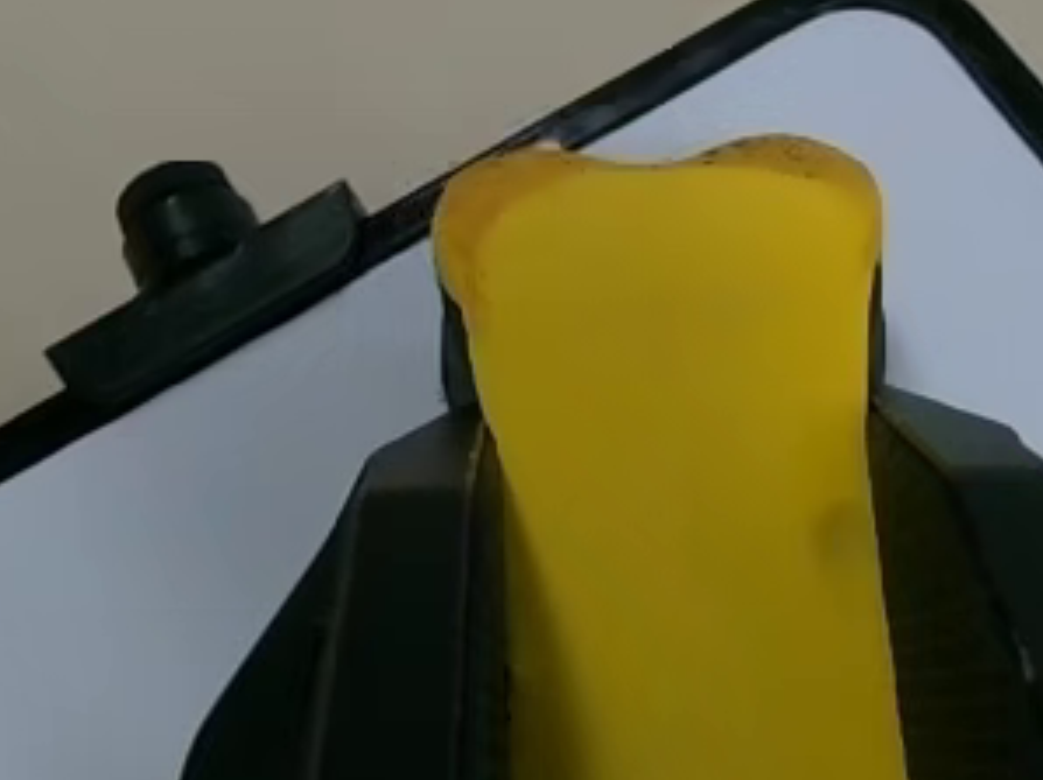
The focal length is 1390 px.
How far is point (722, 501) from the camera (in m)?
0.095
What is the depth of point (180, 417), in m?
0.132
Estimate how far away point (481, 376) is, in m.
0.098
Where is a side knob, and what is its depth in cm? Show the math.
Position in the image: (173, 222)
Endpoints: (122, 250), (231, 187)
Size in pixels = √((231 − 122)² + (250 − 187)²) = 126 px
Actual size ≈ 1.2 cm
Depth = focal length × actual size ÷ size in pixels = 1390 × 1.2 ÷ 126 = 13.2 cm
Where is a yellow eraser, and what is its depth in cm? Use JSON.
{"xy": [680, 540], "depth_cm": 9.4}
